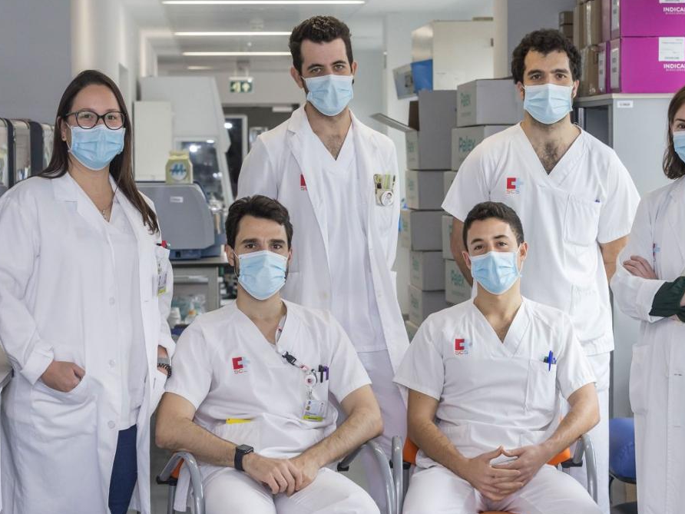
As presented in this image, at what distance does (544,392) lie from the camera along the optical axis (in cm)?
286

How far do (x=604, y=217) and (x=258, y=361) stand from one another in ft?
3.84

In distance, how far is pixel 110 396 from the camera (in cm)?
258

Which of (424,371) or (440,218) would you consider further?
(440,218)

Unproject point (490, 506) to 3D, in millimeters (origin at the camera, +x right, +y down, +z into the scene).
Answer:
(392, 662, 2775)

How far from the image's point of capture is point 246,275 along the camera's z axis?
9.20ft

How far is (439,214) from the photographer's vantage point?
6.25 m

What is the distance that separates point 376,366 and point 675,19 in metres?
2.21

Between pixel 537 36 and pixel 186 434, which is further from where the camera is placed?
pixel 537 36

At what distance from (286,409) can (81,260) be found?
2.16 feet

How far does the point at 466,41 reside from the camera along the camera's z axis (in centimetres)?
798

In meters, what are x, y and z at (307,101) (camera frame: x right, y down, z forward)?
(-0.10, -0.47, 3.16)

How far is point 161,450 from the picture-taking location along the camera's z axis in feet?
18.3

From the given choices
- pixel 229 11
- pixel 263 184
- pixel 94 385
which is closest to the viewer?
pixel 94 385

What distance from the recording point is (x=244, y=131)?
17330 millimetres

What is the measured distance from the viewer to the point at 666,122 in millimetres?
4259

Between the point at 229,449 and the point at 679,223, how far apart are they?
4.32 feet

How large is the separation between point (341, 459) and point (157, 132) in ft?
24.6

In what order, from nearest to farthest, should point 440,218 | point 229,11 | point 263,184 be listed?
point 263,184 < point 440,218 < point 229,11

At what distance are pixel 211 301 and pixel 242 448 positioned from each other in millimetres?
2854

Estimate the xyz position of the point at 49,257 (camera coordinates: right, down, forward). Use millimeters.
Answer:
(-707, 2, 2565)

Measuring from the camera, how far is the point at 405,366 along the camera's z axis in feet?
9.58

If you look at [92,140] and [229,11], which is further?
[229,11]
